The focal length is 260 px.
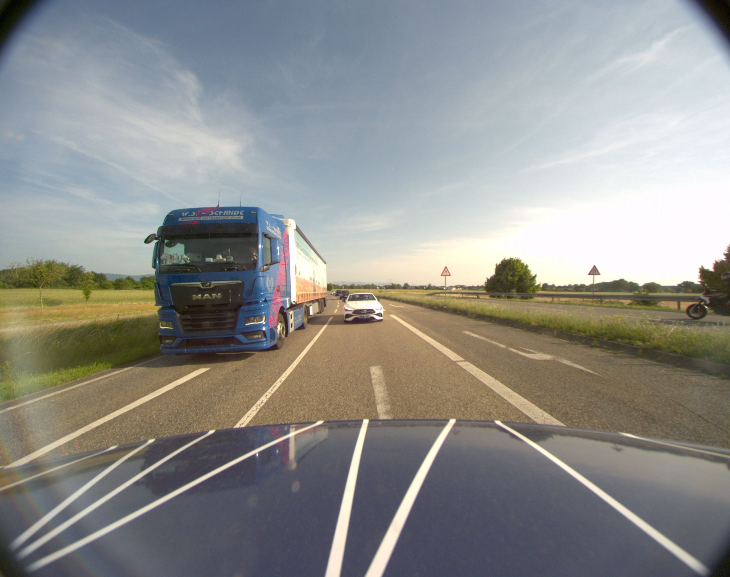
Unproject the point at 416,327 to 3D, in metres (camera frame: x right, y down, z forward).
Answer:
(2.11, 1.53, 10.84)

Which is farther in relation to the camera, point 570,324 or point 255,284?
point 570,324

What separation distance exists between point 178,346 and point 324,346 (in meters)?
3.61

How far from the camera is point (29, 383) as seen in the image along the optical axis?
18.5ft

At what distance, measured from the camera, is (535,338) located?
7.85 m

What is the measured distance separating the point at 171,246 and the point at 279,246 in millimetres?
2520

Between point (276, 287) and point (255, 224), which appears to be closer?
point (255, 224)

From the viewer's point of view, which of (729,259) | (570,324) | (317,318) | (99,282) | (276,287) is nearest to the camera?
(276,287)

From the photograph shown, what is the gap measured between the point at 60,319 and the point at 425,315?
2615 cm

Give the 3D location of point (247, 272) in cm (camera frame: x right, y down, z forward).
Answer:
(-265, -43, 571)

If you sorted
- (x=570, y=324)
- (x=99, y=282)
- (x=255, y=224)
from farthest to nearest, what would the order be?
1. (x=99, y=282)
2. (x=570, y=324)
3. (x=255, y=224)

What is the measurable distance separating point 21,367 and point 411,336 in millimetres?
10201

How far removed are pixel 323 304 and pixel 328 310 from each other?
2407mm

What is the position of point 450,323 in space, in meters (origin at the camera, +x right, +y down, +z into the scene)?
(3.91, 1.48, 11.95)

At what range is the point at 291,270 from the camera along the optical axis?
8523mm

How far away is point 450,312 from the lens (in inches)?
609

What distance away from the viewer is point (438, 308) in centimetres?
1798

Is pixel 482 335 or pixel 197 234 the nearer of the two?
pixel 197 234

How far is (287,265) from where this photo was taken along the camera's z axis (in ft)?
27.2

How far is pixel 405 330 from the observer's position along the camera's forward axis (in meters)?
10.3

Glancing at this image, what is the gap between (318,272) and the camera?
639 inches

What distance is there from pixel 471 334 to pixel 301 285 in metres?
6.49

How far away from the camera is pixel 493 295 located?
34.3 meters
